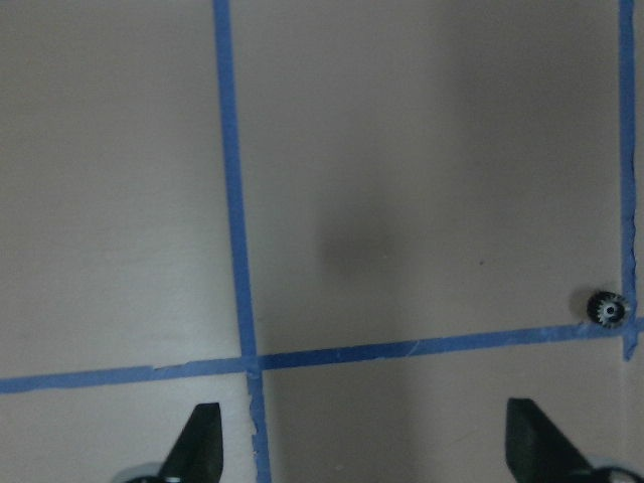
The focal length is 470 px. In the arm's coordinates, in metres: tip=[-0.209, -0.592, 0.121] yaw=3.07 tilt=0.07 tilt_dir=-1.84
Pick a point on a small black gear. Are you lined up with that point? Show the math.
Small black gear: at (609, 309)
Going straight down, the gripper lands at: (343, 323)
Offset right in the picture ≈ 0.168 m
Offset up in the picture ≈ 0.005 m
Picture right, in the arm's axes = (cos(yaw), sin(yaw)) = (cos(3.07), sin(3.07)) = (-0.997, 0.072)
Picture up, in the arm's axes = (-sin(yaw), cos(yaw)) = (-0.072, -0.997)
Move = offset right × picture right + offset up × picture up = 0.168 × (-0.997, 0.072) + 0.005 × (-0.072, -0.997) = (-0.168, 0.007) m
Goal = tip + move = (-0.209, -0.592) + (-0.168, 0.007) = (-0.377, -0.585) m
Length of the move = √((-0.168)² + 0.007²) = 0.168 m
Lined up (within 0.02 m)? 0.168 ≥ 0.02, so no
